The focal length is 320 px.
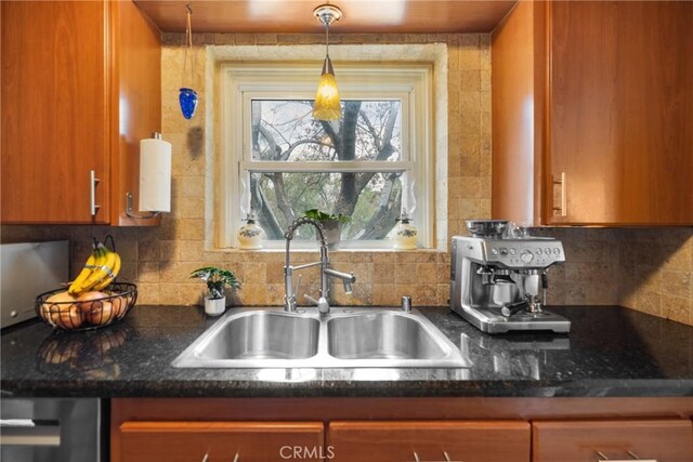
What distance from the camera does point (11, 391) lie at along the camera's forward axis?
0.72 meters

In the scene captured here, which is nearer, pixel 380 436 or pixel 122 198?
pixel 380 436

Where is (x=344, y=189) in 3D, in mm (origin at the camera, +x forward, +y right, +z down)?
(1614, -8, -207)

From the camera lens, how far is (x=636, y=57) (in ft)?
3.50

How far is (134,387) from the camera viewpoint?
0.72 meters

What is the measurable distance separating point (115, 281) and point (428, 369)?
1.32 metres

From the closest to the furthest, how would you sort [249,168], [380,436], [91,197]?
[380,436] < [91,197] < [249,168]

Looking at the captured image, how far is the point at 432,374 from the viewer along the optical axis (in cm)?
75

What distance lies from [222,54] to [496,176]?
1.35m

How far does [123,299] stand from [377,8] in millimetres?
1436

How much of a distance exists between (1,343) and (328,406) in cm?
101

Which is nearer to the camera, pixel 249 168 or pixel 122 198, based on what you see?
pixel 122 198

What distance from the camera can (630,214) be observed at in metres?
1.07

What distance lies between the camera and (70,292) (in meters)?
1.06

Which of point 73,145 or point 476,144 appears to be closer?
point 73,145

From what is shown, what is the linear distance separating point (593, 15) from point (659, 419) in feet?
3.93

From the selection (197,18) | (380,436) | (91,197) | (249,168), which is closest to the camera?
(380,436)

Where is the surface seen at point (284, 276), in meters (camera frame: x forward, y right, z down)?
(1.39, -0.27, 0.20)

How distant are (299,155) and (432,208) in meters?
0.72

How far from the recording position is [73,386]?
0.72 metres

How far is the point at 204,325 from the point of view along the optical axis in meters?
1.14

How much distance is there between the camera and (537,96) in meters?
1.08

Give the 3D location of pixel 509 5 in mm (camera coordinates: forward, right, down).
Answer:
(1229, 623, -860)
